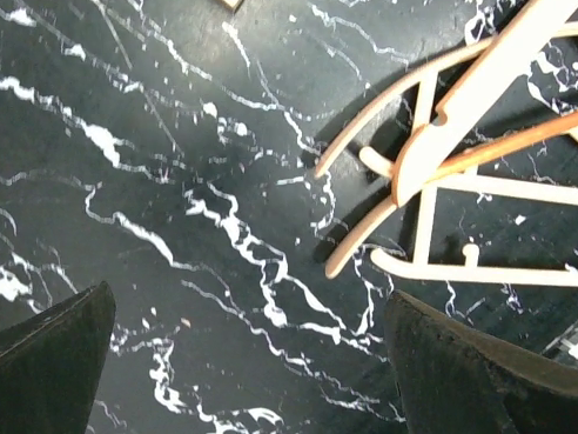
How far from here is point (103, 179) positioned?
28.4 cm

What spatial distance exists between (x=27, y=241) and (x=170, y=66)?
5.83 inches

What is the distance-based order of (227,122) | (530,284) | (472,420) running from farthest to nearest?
(530,284), (227,122), (472,420)

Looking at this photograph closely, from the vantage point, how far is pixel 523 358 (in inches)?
3.61

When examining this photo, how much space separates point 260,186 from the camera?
0.973ft

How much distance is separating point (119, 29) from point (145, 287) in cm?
16.3

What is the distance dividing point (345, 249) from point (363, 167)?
0.054 meters

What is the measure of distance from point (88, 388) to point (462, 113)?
22.8 centimetres

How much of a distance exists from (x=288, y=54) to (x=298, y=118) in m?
0.037

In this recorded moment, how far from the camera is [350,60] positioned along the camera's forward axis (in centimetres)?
28.0

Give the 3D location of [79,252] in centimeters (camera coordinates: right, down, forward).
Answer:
(-14.0, 2.3, 29.6)

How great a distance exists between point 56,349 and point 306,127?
21.5 cm

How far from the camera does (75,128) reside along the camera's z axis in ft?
0.896

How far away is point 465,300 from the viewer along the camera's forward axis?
339 mm

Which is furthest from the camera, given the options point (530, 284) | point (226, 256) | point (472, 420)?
point (530, 284)

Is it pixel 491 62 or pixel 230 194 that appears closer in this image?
pixel 491 62

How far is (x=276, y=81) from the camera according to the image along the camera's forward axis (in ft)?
0.915

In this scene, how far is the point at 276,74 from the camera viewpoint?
0.911ft

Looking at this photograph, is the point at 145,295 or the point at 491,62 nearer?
the point at 491,62

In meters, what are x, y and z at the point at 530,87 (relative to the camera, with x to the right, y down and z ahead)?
(0.147, -0.079, 0.297)

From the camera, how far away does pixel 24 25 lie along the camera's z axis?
253mm

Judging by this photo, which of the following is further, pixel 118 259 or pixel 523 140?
pixel 118 259

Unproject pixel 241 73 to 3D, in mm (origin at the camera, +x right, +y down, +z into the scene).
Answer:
(-28, -85, 275)
